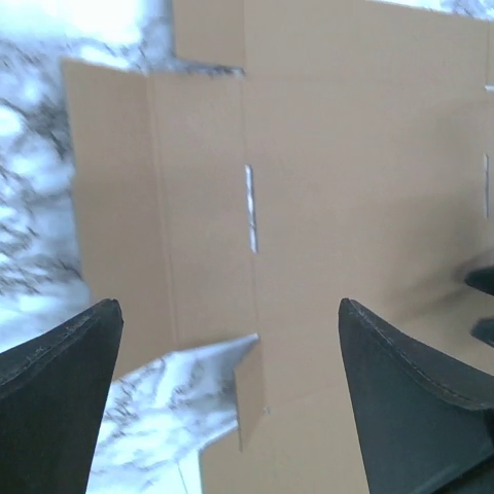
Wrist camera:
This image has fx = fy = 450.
> Does the TCP fall short of the cardboard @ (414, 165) after 37 centimetres along its heading? Write 1 for yes and 0 for no.
0
> I need to center on the cardboard. Shift left or right? Tell me briefly.
Should be right.
